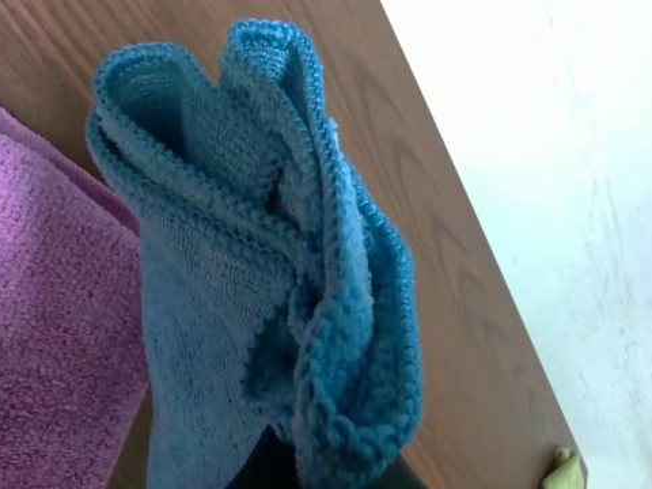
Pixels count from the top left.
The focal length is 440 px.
depth reading for the spot at pixel (109,353) (centimetres) = 17
front-most of the spot at pixel (632,90), the spot at pixel (605,378) = spot at pixel (632,90)
the spot at pixel (11,454) vs the spot at pixel (478,235) closest = spot at pixel (11,454)
distance from the spot at pixel (109,353) to the spot at pixel (11,454) (centimetres) = 4
the spot at pixel (640,190) z distance from camera (centimetres) = 56
the spot at pixel (640,190) to the spot at pixel (37,188) straight line (centimetres) = 65
camera-to-spot at pixel (37,188) distance (centimetres) = 15
